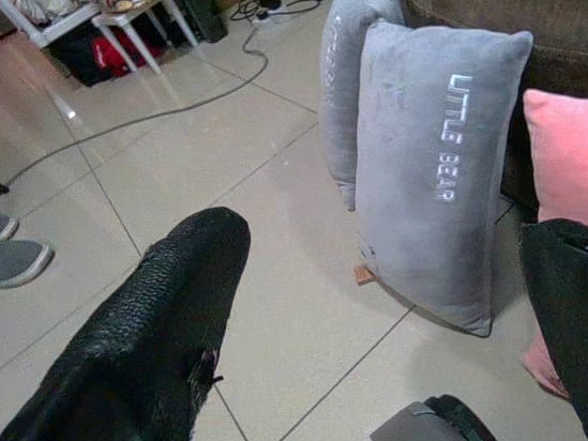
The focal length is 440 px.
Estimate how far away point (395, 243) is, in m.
0.619
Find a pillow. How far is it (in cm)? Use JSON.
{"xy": [439, 87], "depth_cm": 48.8}
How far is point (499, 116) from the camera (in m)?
0.477
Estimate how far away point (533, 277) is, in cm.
9.9
